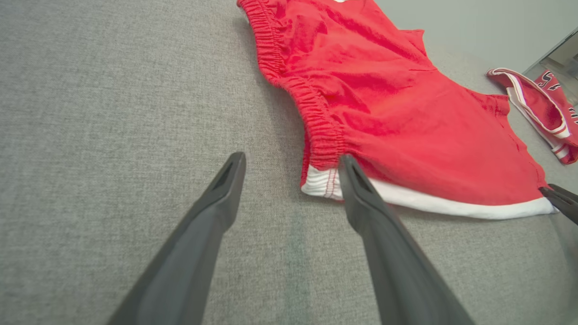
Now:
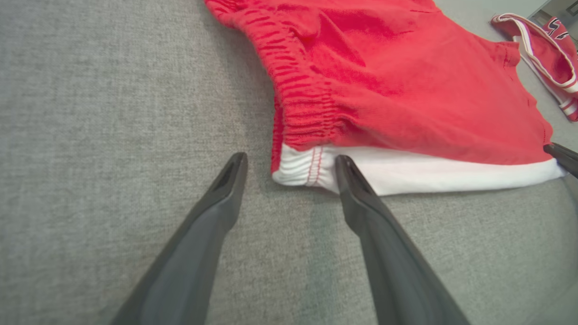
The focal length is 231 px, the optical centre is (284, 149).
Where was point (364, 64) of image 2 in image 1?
[369, 112]
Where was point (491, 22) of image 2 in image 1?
[487, 74]
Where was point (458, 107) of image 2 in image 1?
[448, 148]
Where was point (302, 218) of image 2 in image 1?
[324, 223]
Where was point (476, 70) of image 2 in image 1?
[467, 118]
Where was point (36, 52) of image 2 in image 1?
[151, 97]
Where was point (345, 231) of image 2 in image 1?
[354, 236]
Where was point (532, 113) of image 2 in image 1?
[521, 156]
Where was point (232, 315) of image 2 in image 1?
[275, 284]
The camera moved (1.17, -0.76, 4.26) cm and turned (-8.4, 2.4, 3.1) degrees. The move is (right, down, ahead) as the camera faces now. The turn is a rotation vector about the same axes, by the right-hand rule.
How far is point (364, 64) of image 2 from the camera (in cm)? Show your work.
Same point in image 1: (369, 112)
Lens distortion: small
Without the rotation = (369, 112) rotated by (8.4, -2.4, -3.1) degrees = (358, 73)
Shift in y = 73 - 64 = 9 px, too small to triangulate
Depth by eye ~ 14.0 cm
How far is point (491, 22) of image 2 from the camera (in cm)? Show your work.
Same point in image 1: (487, 74)
Lens distortion: too large to triangulate
Depth by eye ~ 33.3 cm
